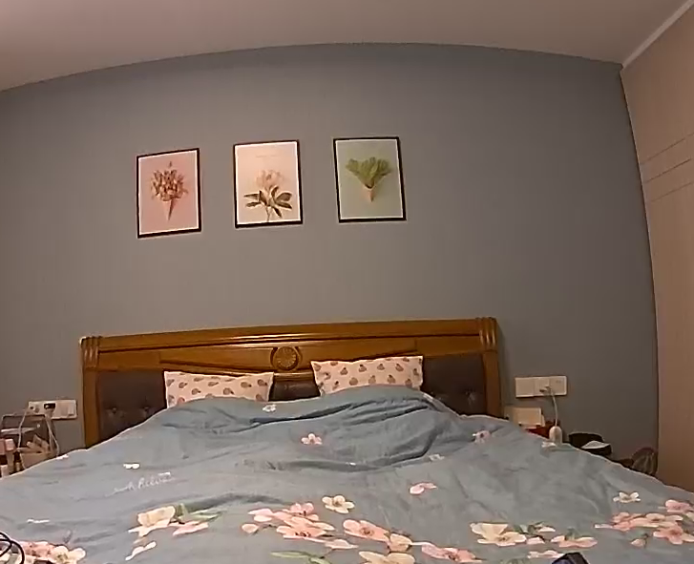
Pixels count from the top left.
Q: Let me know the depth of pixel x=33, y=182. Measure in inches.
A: 100.9 in
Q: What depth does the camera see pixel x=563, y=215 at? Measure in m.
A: 2.661 m
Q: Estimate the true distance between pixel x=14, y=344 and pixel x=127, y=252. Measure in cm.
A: 70.7 cm
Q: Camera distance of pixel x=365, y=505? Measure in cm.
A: 105.4 cm
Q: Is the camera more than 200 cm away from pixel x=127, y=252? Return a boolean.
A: True
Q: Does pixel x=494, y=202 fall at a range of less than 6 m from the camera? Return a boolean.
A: True
